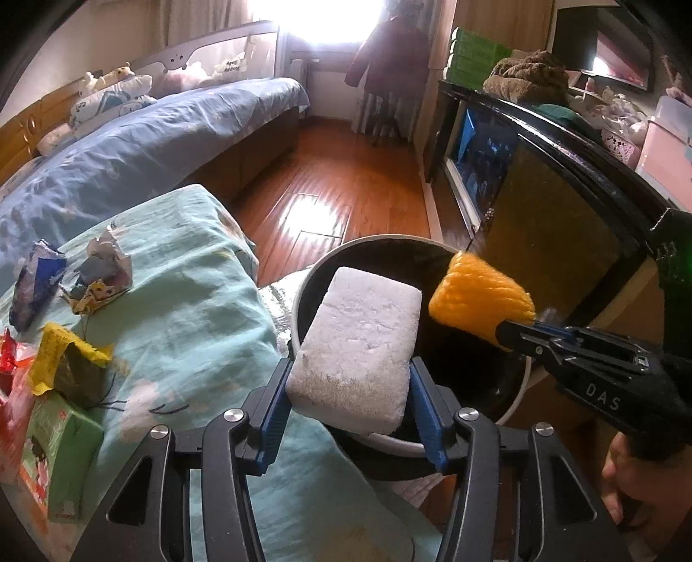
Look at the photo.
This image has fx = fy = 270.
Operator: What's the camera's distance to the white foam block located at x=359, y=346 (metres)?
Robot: 0.115 metres.
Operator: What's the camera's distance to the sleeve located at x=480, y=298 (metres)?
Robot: 0.180 metres.
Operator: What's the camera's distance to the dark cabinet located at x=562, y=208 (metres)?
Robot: 0.289 metres.
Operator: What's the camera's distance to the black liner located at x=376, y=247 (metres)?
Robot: 0.248 metres.
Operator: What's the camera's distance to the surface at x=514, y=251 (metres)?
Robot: 0.428 metres.
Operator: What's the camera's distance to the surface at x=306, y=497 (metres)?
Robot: 0.096 metres.
